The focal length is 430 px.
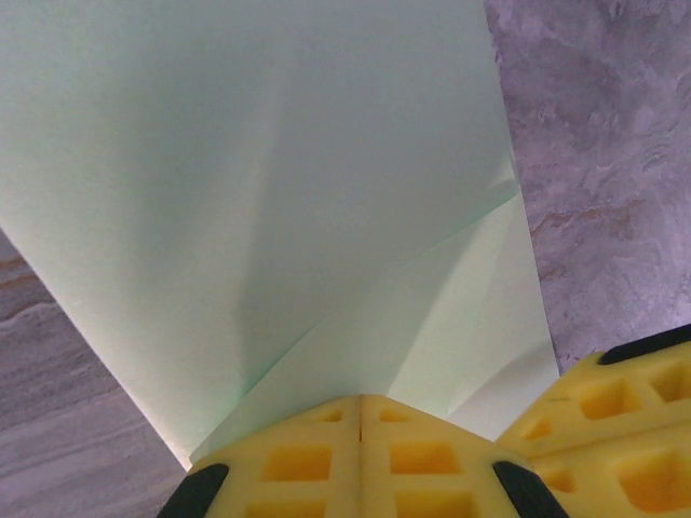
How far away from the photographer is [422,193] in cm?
9.3

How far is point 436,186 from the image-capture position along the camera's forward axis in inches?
3.75

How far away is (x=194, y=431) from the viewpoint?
7.5 centimetres

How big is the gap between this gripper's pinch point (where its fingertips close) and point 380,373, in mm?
11

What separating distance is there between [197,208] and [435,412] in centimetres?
7.7

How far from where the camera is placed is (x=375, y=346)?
94 millimetres

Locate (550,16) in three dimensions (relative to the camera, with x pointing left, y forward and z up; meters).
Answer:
(-0.050, 0.105, 0.061)

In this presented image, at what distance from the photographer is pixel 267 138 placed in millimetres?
73

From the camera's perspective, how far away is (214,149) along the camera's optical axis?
2.71 inches

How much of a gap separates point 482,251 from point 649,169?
8.4 centimetres

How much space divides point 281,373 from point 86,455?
1.33 inches

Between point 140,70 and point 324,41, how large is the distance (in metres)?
0.032

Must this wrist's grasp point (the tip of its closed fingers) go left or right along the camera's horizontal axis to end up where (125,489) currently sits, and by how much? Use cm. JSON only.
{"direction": "left", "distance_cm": 3.9}

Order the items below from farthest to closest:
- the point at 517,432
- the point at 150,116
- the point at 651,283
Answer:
the point at 651,283 > the point at 517,432 > the point at 150,116

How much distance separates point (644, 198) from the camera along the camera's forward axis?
0.478ft

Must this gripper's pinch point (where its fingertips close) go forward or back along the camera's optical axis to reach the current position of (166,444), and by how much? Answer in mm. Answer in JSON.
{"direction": "back", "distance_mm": 20}

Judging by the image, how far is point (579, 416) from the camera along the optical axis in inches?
3.22

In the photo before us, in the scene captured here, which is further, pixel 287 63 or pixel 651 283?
pixel 651 283

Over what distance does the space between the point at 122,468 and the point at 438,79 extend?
95 mm

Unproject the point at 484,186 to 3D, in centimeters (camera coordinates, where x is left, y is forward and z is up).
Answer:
(-3.3, 10.3, 1.8)

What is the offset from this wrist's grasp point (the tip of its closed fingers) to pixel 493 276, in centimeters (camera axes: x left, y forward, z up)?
(-3.6, 1.8, 3.1)

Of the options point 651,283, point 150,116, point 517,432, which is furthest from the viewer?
point 651,283

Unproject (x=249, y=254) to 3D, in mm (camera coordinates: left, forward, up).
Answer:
(18, 75, 1)

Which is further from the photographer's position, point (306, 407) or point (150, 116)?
point (306, 407)

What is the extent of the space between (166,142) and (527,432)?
0.085 m

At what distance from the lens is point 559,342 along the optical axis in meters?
0.133
